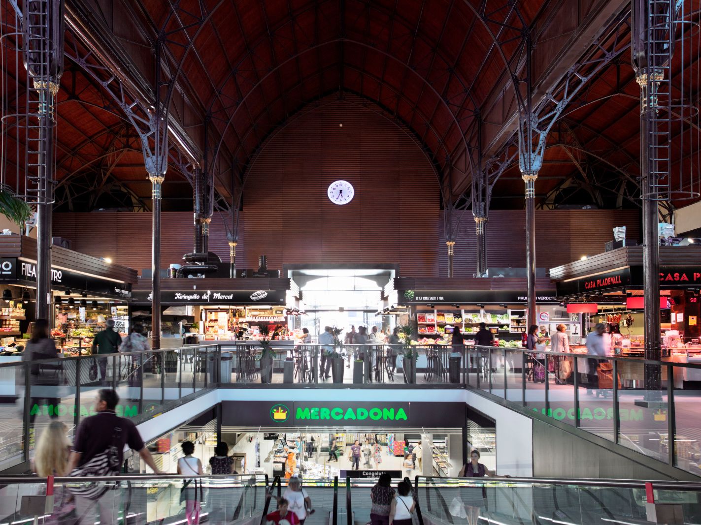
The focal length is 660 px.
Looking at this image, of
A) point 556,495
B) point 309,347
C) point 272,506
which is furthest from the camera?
point 309,347

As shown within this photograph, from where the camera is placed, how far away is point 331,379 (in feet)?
51.7

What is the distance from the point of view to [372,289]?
31.5m

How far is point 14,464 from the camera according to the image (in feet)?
19.3

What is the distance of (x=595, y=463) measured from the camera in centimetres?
785

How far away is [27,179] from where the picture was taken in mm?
10381

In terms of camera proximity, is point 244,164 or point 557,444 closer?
point 557,444

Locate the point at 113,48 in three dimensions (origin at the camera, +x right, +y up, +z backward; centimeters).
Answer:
(-516, 464, -1435)

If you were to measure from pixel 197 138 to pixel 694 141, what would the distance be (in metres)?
17.7

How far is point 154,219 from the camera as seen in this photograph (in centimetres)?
1730

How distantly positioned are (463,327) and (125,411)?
18941mm

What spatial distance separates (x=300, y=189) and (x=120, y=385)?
23627 mm

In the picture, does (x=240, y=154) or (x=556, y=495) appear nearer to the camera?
(x=556, y=495)

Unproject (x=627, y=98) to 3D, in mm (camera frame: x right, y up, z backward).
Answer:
(9727, 5783, -23533)

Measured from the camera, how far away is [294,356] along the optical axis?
1578 cm

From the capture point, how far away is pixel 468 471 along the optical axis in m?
11.2

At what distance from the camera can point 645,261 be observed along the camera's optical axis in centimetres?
1054

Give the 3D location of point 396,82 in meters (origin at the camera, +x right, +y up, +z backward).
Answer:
(2.00, 7.86, -29.10)

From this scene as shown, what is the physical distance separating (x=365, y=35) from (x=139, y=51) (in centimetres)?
1232

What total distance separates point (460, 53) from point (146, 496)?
68.0ft

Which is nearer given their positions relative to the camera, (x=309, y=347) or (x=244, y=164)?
(x=309, y=347)

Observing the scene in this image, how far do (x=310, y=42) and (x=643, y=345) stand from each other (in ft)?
55.7

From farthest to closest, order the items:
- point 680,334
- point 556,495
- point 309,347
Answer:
point 680,334
point 309,347
point 556,495
